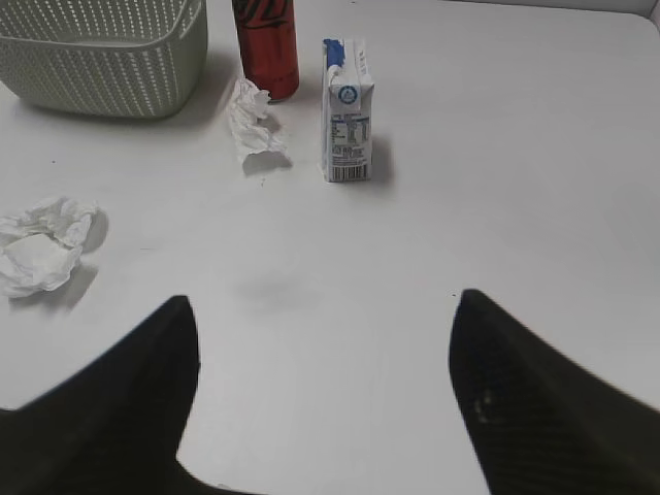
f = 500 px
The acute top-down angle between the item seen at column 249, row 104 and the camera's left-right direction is 74°.
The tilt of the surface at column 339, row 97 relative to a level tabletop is 77°.
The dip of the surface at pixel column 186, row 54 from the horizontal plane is 76°.
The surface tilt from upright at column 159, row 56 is 14°.
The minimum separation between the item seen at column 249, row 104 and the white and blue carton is 1.4 inches.
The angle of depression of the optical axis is 55°.
